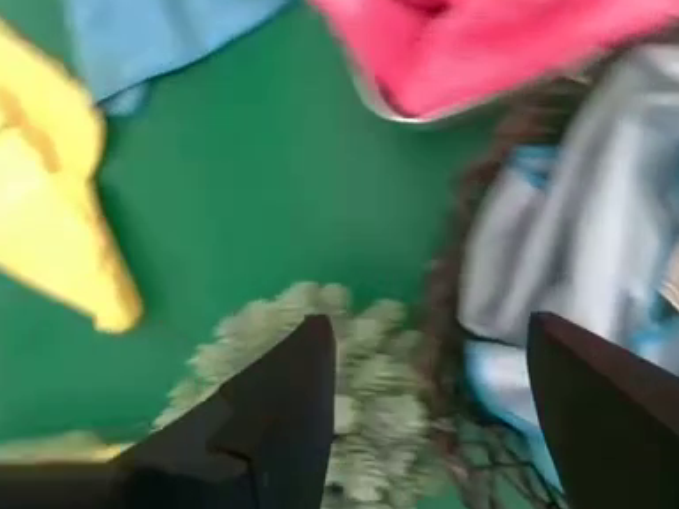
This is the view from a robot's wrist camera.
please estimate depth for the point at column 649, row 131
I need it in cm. 27.6
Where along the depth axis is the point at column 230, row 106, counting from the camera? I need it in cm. 39.7
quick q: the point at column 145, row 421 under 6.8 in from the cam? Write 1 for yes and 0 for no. 0
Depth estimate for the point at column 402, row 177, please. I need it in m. 0.379
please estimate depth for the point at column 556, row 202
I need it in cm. 29.3
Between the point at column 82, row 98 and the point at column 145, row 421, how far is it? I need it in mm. 231
